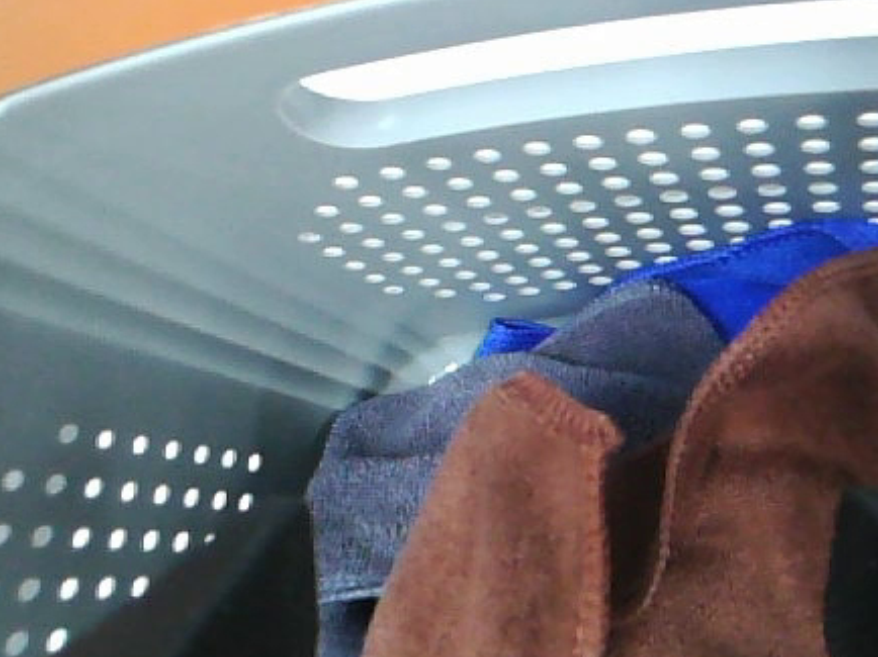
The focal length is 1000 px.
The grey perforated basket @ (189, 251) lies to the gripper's left.
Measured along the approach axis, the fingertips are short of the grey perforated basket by 11 cm.
